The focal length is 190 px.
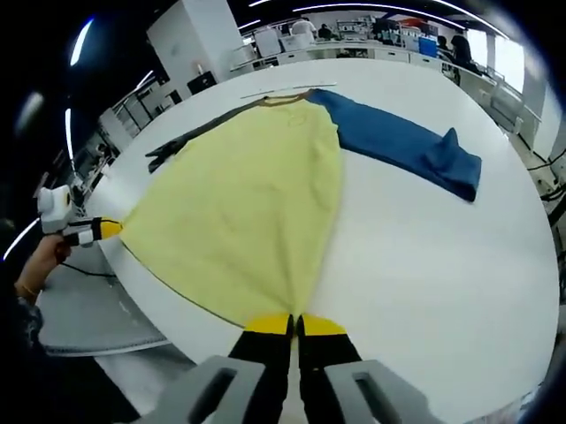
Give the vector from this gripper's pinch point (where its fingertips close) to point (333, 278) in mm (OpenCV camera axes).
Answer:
(21, -17, 7)

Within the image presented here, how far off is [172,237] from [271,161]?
6.02 inches

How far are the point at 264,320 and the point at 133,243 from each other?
0.258m

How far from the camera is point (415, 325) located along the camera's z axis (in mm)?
98

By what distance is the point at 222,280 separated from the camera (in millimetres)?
148

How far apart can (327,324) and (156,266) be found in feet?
0.677

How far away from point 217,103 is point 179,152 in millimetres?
341

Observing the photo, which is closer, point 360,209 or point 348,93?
point 360,209

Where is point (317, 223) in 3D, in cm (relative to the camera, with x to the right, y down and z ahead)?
(2.2, -0.3, 15.5)

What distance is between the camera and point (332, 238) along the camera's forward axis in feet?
0.500

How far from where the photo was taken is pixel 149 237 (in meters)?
0.208

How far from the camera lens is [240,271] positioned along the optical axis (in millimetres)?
149

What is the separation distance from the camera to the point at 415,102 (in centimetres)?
25.9

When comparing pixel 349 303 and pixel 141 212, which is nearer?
pixel 349 303

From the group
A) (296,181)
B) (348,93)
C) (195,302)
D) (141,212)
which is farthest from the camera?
(348,93)

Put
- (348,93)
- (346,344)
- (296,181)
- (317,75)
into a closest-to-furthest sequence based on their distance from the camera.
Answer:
(346,344) → (296,181) → (348,93) → (317,75)

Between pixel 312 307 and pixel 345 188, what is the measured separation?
0.383 ft

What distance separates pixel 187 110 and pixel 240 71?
215.5 centimetres

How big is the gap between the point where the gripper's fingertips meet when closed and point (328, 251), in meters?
0.045

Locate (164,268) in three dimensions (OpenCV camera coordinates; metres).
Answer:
(-0.147, 0.047, 0.177)

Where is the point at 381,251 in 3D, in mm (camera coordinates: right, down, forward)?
(72, 19, 136)

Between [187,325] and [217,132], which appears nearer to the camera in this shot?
[187,325]

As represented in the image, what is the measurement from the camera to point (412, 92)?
0.291m

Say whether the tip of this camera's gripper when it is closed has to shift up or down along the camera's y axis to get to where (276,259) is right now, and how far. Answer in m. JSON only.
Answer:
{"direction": "up", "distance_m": 0.030}

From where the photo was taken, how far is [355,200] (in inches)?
6.57

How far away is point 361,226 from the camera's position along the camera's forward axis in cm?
15.2

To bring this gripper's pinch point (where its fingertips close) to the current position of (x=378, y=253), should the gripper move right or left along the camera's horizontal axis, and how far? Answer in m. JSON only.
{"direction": "right", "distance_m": 0.057}
